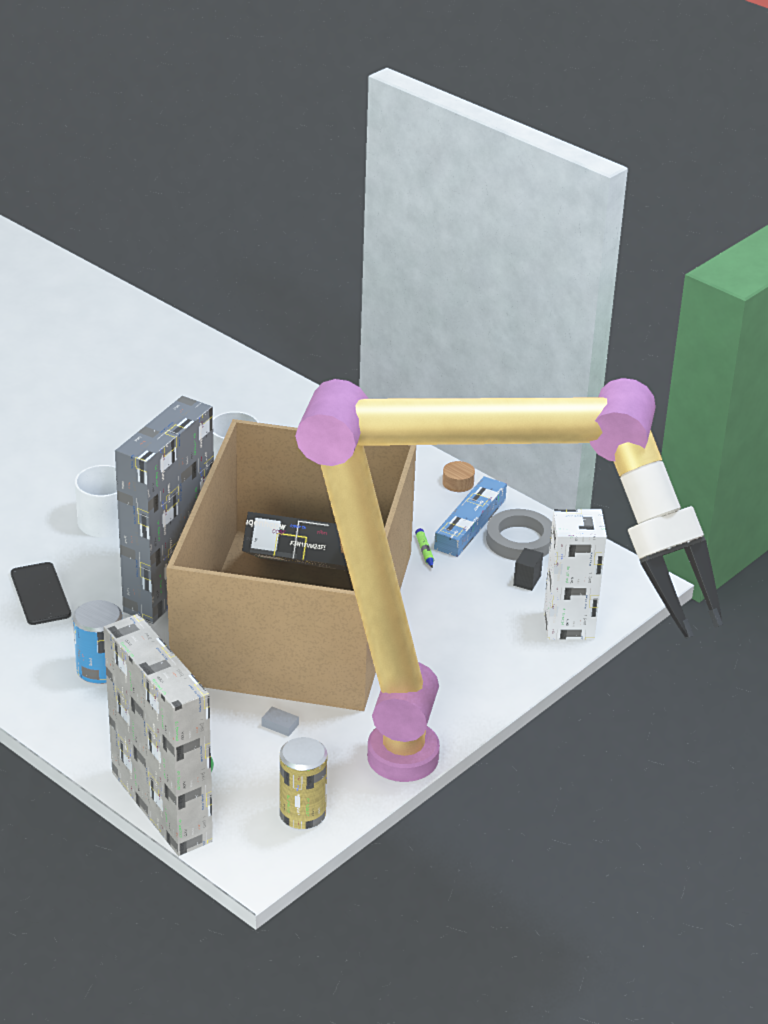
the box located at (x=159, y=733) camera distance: 2.87 meters
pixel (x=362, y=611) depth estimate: 2.95 meters
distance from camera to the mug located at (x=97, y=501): 3.49 meters
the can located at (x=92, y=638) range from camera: 3.18 meters
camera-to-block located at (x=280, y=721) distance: 3.16 meters
